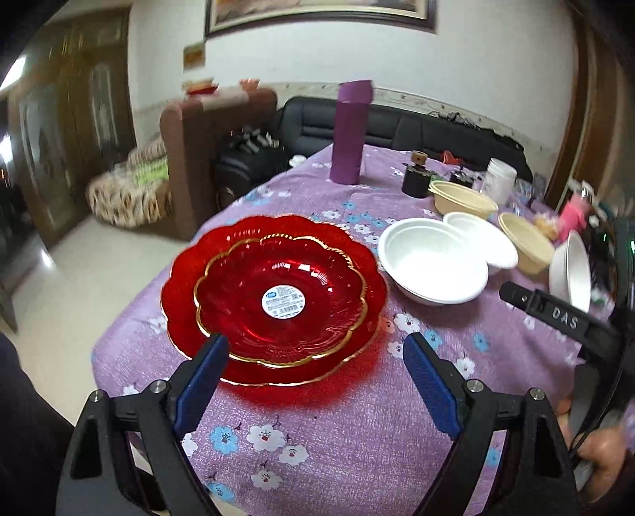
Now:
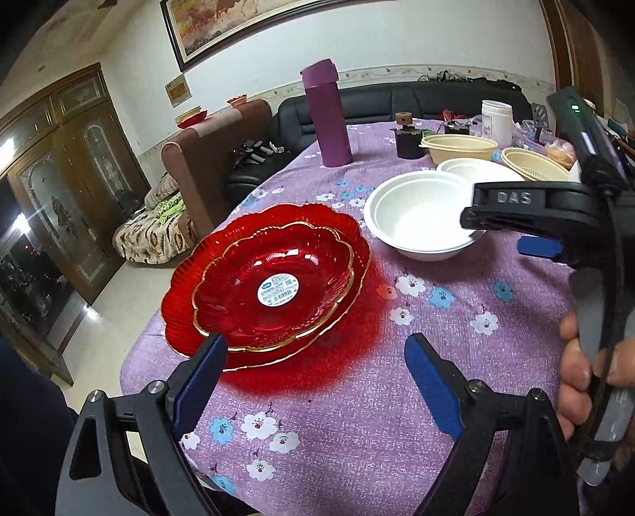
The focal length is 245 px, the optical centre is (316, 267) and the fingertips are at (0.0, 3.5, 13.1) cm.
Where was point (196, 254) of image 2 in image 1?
[198, 243]
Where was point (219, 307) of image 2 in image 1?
[221, 307]
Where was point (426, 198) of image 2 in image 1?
[431, 245]
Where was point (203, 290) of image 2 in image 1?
[205, 286]
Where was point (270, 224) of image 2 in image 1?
[282, 232]
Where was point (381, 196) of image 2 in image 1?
[395, 233]
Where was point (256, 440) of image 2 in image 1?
[265, 452]
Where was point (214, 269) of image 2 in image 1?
[219, 266]
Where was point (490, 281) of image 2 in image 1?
[471, 332]
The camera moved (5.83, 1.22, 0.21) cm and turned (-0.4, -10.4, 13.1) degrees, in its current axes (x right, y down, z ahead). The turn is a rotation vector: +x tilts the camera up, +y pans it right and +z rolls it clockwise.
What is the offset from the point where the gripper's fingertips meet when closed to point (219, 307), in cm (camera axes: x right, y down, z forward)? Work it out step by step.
Match in image 1: (221, 307)
Lens distortion: small
With the camera's turn undone = (221, 307) rotated by (0.4, 10.4, -13.1) degrees = (280, 318)
Disparity in x = 280 - 219 = 61 px
Pixels from centre = 280 - 316 = -36 px
Depth = (focal length · move right - pixels from centre · move ahead) / disparity = (245 · 5.83 - (-36) · 0.21) / 61 = (1428.35 - (-7.56)) / 61 = 1435.91 / 61 = 23.5 cm
Right of the camera ≈ -10.1 cm
Down from the camera ≈ 4.2 cm
Offset = (right, down, depth) - fingertips = (-10.1, 4.2, 23.5) - (0.0, 3.5, 13.1) = (-10.1, 0.7, 10.4) cm
Between the fingers? no
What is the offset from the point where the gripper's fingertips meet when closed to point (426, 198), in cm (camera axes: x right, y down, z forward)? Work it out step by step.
Match in image 1: (431, 245)
Lens distortion: significant, but it mostly cancels in the depth
With the camera's turn undone = (431, 245) rotated by (0.4, 10.4, -13.1) degrees = (481, 207)
Disparity in x = 481 - 426 = 55 px
Pixels from centre = 481 - 316 = 165 px
Depth = (focal length · move right - pixels from centre · move ahead) / disparity = (245 · 5.83 - 165 · 0.21) / 55 = (1428.35 - 34.65) / 55 = 1393.7 / 55 = 25.3 cm
Right of the camera ≈ 12.6 cm
Down from the camera ≈ -7.9 cm
Offset = (right, down, depth) - fingertips = (12.6, -7.9, 25.3) - (0.0, 3.5, 13.1) = (12.6, -11.4, 12.2) cm
Between the fingers? no
